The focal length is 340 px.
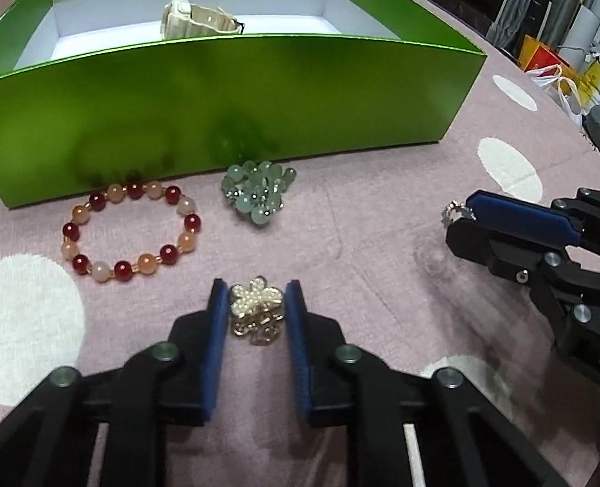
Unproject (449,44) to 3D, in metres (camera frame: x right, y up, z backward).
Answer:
(0.105, 0.126, -0.179)

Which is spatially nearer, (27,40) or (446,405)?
(446,405)

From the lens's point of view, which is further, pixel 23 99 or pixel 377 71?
pixel 377 71

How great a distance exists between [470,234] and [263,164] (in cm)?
10.1

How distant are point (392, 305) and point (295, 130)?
0.310 ft

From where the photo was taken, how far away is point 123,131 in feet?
0.387

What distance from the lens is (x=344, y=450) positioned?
11.0cm

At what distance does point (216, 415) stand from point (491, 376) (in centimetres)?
12.6

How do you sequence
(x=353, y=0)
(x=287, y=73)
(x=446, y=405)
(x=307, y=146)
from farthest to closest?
(x=353, y=0), (x=307, y=146), (x=287, y=73), (x=446, y=405)

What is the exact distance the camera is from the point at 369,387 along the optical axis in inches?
2.84

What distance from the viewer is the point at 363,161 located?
191mm

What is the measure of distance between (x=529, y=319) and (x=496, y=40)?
2522 millimetres

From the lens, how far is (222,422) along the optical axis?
4.20 inches

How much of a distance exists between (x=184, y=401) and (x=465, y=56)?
0.201m

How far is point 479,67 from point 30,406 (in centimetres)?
24.9

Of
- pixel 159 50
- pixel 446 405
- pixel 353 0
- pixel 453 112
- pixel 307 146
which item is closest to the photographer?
pixel 446 405

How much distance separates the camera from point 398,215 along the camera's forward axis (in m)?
0.174

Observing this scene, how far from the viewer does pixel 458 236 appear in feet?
0.436

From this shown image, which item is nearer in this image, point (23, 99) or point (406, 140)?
point (23, 99)

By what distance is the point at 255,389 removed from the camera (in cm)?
11.6

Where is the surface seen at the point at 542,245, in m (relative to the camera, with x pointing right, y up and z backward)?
(0.094, -0.004, -0.105)

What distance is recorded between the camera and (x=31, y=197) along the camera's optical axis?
0.124 m

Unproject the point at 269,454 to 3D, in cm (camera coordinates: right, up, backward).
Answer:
(-0.8, -7.7, -10.4)
